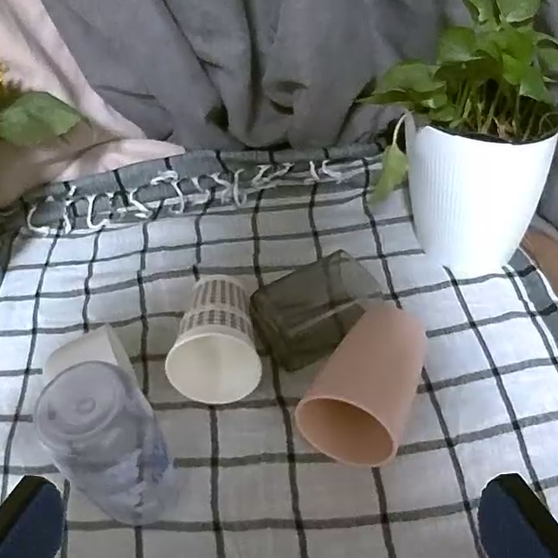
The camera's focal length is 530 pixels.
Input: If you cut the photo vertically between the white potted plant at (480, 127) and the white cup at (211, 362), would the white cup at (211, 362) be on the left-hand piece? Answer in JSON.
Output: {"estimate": "yes"}
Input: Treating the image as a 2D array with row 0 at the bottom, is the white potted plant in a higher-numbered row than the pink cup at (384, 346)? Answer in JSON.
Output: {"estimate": "yes"}
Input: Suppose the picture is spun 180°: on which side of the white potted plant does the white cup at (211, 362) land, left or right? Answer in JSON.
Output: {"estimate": "right"}
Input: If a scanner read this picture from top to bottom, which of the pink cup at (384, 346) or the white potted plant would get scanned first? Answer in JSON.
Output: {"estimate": "the white potted plant"}
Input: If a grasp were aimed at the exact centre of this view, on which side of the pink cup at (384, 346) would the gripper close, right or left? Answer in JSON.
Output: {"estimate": "left"}
